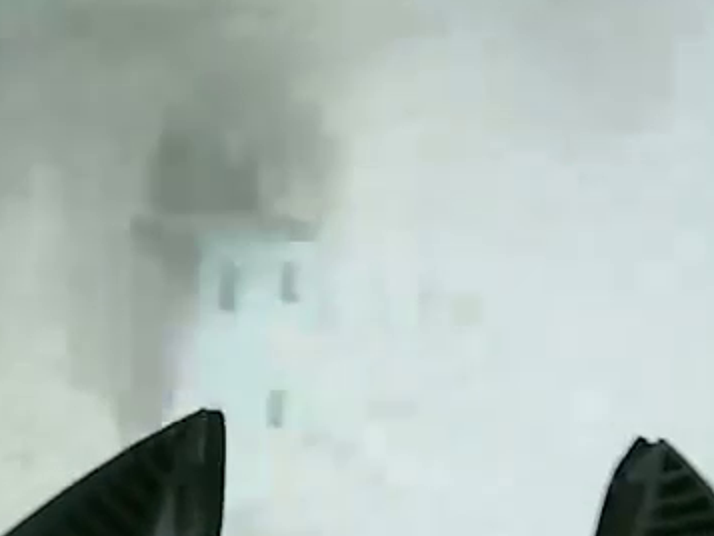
Input: Estimate how far from the lens point [565, 399] is. (Unit: m) Return JSON.
Output: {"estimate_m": 0.182}
Input: Estimate how far from the lens point [129, 415] is. (Unit: m) Return JSON.
Output: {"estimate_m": 0.162}
Input: Estimate how far from the lens point [385, 295] is. (Unit: m) Return JSON.
Output: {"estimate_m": 0.163}
Input: Estimate how far from the lens point [467, 7] is. (Unit: m) Return JSON.
Output: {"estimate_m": 0.149}
Input: Estimate how far from the lens point [417, 347] is. (Unit: m) Return JSON.
Output: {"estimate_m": 0.169}
Input: Estimate how far from the lens point [39, 447] is. (Unit: m) Return JSON.
Output: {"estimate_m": 0.160}
Input: Compute the depth of point [505, 259] in camera coordinates. (Unit: m) Return JSON.
Output: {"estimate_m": 0.167}
